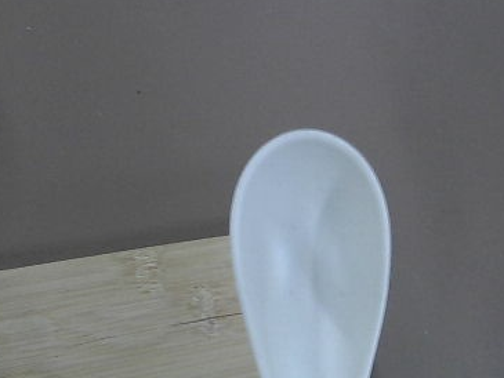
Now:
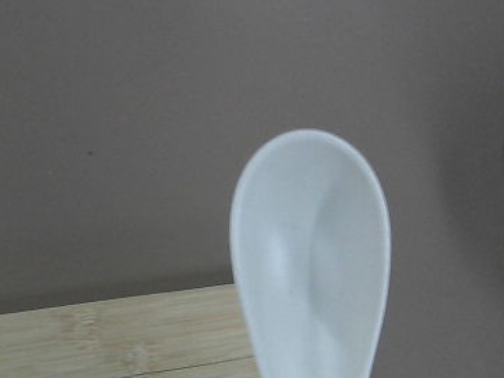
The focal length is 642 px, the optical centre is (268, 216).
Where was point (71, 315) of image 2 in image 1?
[134, 258]
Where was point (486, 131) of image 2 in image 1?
out of view
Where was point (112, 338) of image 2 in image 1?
[177, 281]
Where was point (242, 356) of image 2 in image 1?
hidden
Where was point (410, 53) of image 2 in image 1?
out of view
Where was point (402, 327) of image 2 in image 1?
[474, 268]
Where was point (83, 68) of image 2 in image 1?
[132, 8]
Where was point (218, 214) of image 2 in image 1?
hidden
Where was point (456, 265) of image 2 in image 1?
out of view
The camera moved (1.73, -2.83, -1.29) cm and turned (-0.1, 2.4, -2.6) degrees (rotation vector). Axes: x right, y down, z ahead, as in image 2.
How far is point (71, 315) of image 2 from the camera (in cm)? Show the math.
Match in image 1: (134, 258)
Lens distortion: small
Corrected for the turn = (134, 258) rotated by (0.1, -2.4, 2.6) degrees = (104, 250)
Shift in y = 250 - 315 = -65 px
Pixels from centre = 250 - 216 = 34 px
Depth = (focal length * move down - pixels from centre * move ahead) / shift = (642 * (-2.83) - 34 * (-1.29)) / (-65) = (-1816.86 - (-43.86)) / (-65) = -1773 / (-65) = 27.3 cm
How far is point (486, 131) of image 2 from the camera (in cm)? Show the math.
Match in image 1: out of view, so can't triangulate
Estimated depth ≈ 35.3 cm
